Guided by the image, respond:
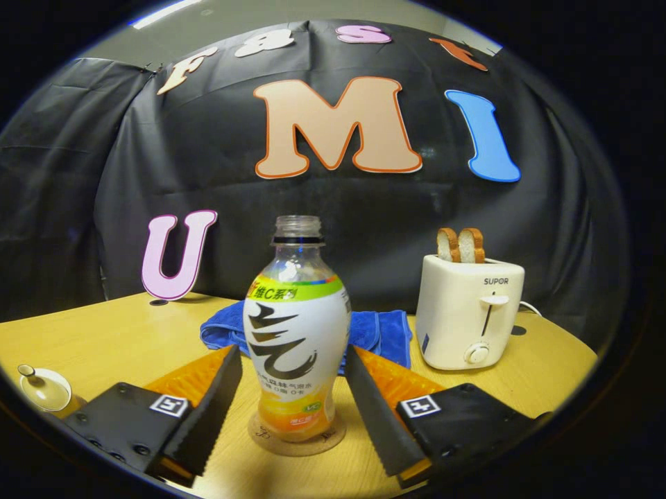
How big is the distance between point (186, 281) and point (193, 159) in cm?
43.4

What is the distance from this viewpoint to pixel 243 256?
0.541 m

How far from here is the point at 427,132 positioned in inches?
15.94

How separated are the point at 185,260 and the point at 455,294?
65.3 cm

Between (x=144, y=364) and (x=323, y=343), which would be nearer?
(x=323, y=343)

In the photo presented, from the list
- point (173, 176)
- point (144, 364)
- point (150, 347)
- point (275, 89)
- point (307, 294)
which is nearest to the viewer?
point (307, 294)

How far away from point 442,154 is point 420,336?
42.0 cm

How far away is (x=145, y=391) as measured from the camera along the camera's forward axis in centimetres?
4.7

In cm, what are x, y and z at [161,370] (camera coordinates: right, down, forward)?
(-23.4, 19.8, 19.7)

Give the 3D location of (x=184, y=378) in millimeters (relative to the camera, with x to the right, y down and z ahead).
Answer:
(-70, 73, 73)

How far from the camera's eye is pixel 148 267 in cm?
54.3

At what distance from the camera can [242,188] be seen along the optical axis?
51.3 cm

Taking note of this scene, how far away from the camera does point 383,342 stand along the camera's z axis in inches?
13.10

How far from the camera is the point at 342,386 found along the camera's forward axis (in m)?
0.241

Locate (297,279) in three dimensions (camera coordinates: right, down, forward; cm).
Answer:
(-1.7, 1.7, 10.7)

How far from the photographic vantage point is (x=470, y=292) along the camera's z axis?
22.1 cm

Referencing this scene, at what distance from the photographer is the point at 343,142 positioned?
44.8cm

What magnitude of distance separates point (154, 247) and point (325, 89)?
2.498 feet

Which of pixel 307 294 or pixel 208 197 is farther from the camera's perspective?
pixel 208 197

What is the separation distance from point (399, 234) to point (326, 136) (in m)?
0.301

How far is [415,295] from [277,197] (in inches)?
16.35

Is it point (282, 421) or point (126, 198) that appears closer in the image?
point (282, 421)

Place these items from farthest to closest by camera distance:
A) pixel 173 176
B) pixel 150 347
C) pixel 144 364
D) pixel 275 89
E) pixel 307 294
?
pixel 173 176
pixel 275 89
pixel 150 347
pixel 144 364
pixel 307 294
